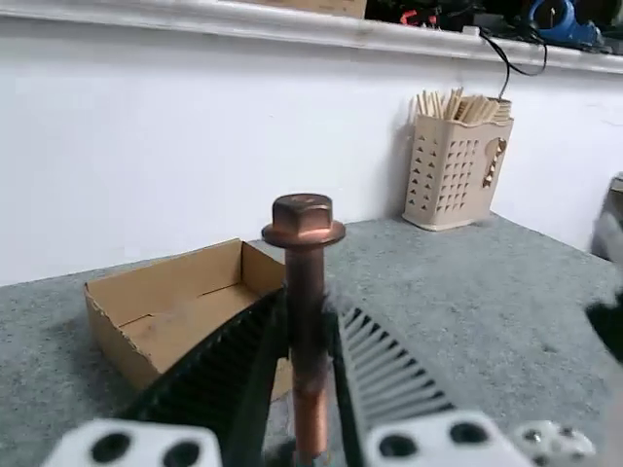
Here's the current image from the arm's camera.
Prompt: how far is it the point at <22, 86> to the point at <233, 279>
Measure in millimetres. Just the number.
Response: 265

Prompt: I'd like the distance from the camera to the point at <368, 140>. Measure in millimetres. Just the number.
Response: 653

Prompt: Kindly provide the distance between the point at <368, 35> and the point at <140, 315>. Measure in millimetres. Just the number.
Response: 435

Prompt: what is distance of the point at <531, 198> to the camera
Measure in millimetres. Just the number.
Response: 946

Prompt: Taking depth into account, what's the distance between the point at <368, 140> and the point at <547, 57>? Measure in millimetres. Just the number.
Response: 410

Prompt: Can you tell how far the point at <368, 35> is from the camera? Measure in millimetres. Just the number.
Response: 568

Prompt: Farther one, the point at <140, 315> or the point at <233, 279>?
Response: point at <233, 279>

